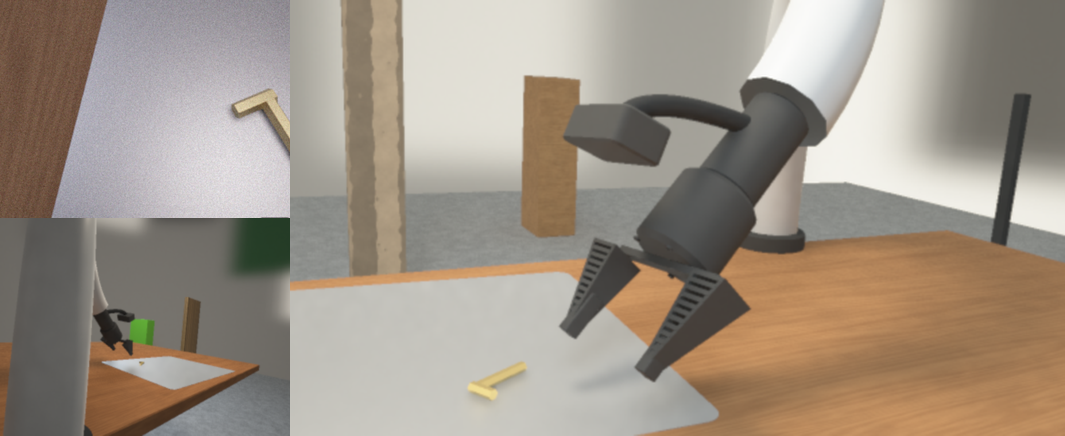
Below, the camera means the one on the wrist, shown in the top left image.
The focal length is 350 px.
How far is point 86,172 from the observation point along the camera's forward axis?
0.156 m

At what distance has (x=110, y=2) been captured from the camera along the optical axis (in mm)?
185

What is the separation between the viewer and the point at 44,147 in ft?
0.526

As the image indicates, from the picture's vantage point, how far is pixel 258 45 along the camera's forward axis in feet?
0.574

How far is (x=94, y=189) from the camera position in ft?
0.504
